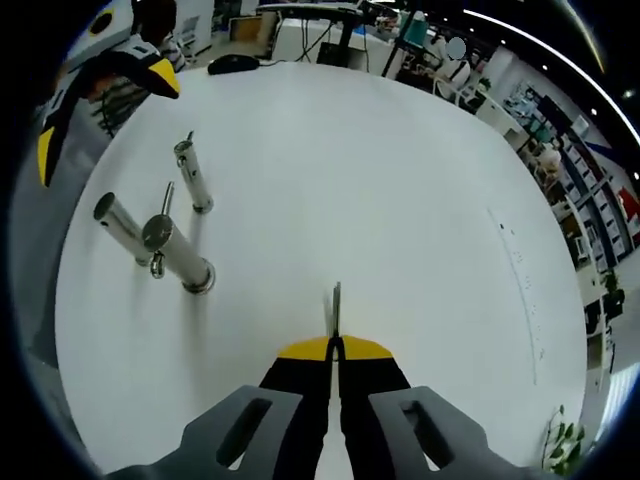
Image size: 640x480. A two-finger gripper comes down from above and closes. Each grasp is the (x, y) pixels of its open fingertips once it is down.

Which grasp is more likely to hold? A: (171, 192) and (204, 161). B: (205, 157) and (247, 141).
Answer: A

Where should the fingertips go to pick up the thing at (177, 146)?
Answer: [[171, 190], [215, 169]]

